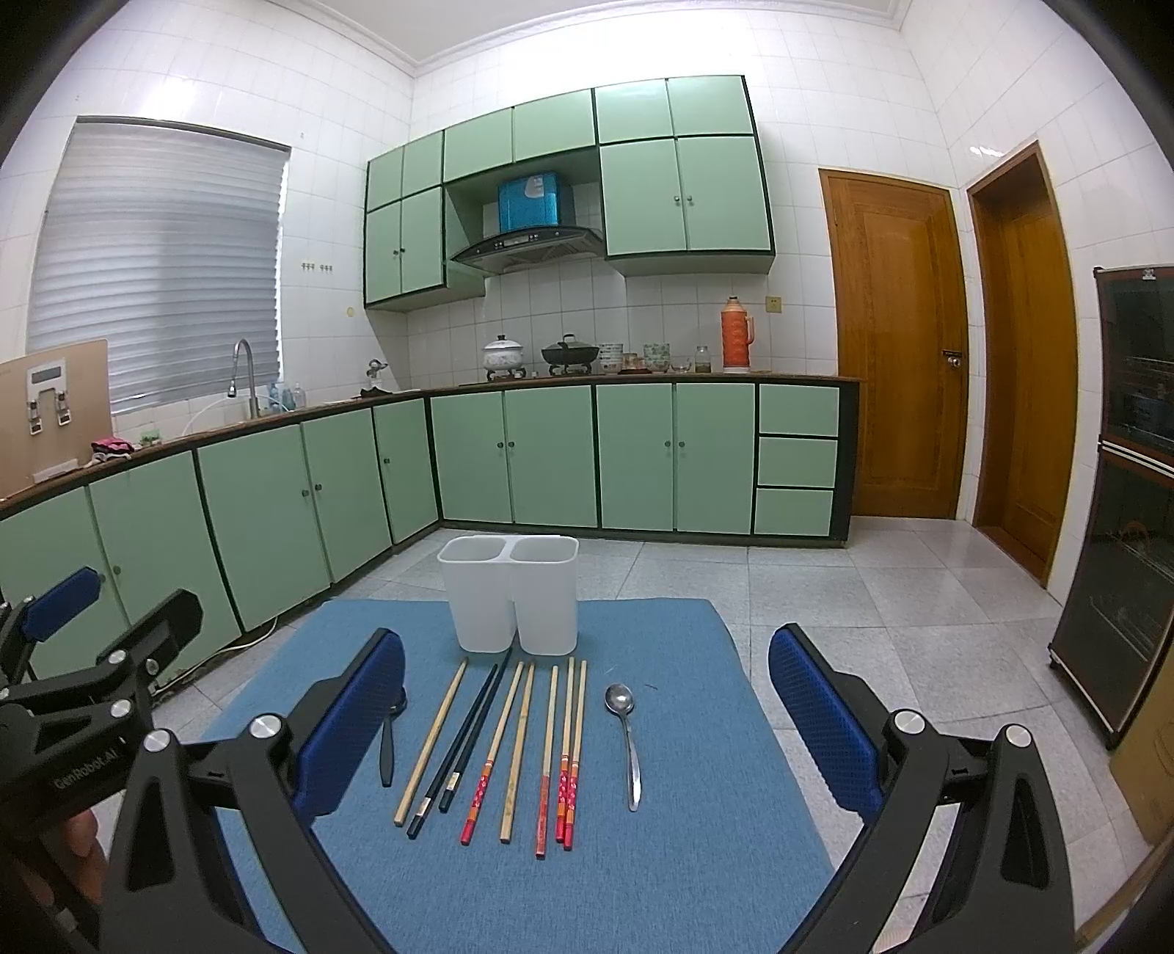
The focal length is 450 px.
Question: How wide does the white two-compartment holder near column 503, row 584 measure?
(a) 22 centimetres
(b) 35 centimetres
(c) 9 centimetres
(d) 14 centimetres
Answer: (d) 14 centimetres

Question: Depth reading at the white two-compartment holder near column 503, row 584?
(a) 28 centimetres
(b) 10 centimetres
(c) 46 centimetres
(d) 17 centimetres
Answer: (c) 46 centimetres

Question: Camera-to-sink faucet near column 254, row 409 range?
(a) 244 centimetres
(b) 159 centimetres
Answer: (b) 159 centimetres

